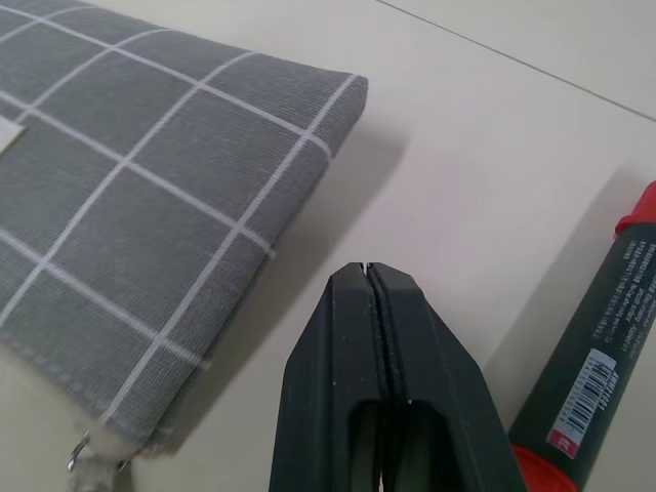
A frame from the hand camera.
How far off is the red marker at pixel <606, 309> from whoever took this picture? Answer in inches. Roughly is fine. Looks like 5 inches.
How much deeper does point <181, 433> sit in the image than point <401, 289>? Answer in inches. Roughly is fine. Roughly 2 inches farther from the camera.
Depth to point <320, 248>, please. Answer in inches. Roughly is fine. Approximately 6 inches.
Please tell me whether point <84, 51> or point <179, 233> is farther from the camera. I'd go with point <84, 51>.
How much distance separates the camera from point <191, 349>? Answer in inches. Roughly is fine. Point <191, 349> sits about 4 inches away.
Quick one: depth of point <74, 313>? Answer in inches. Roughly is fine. Around 4 inches.
